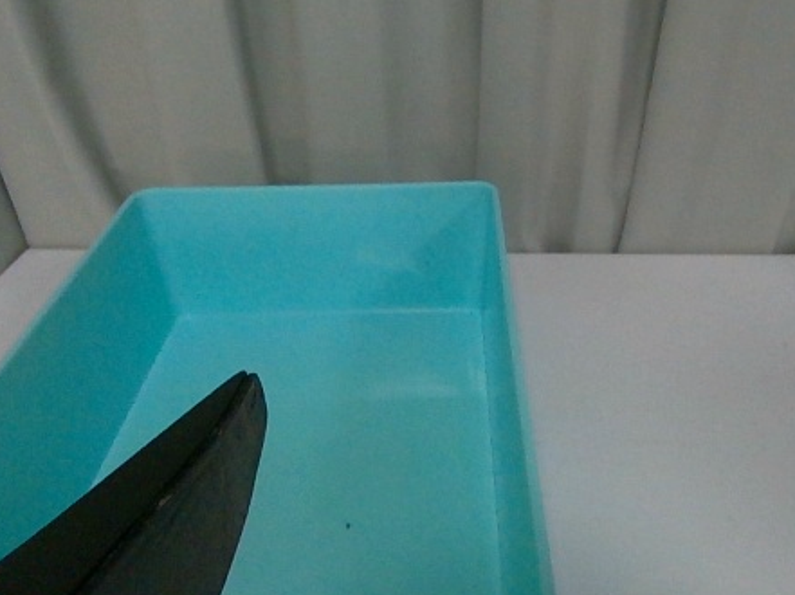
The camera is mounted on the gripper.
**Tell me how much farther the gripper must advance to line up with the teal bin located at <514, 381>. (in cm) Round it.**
~16 cm

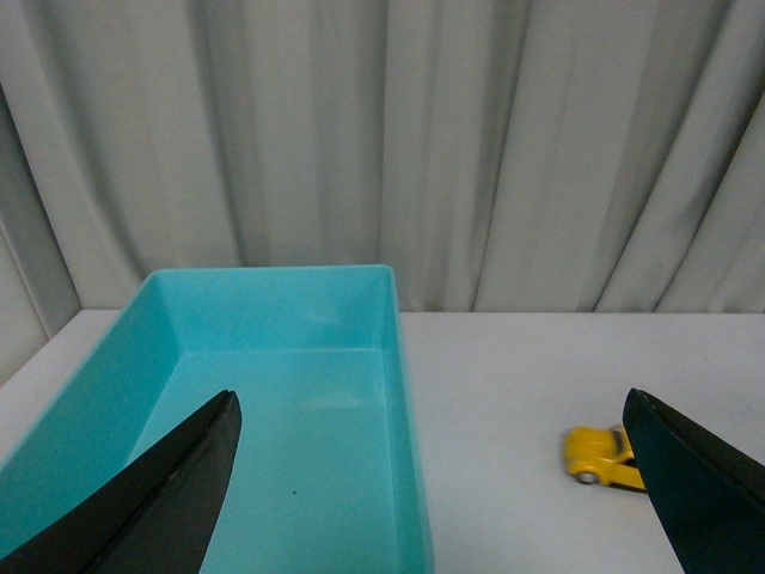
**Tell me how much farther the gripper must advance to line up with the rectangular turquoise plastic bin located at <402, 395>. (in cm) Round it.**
~17 cm

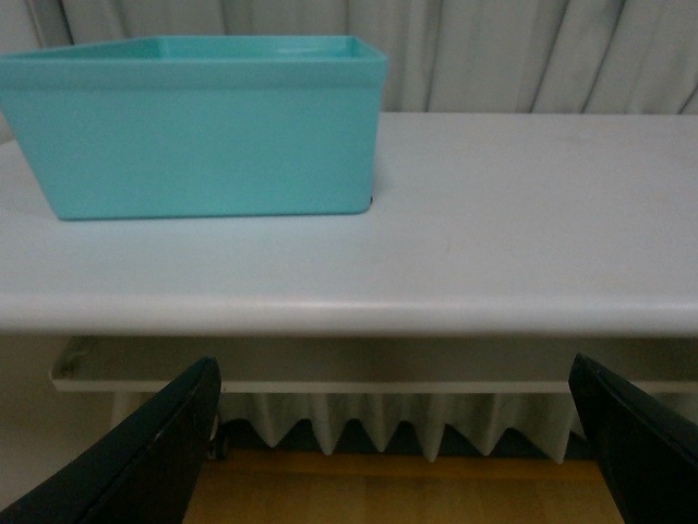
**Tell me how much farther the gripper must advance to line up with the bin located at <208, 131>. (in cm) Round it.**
~23 cm

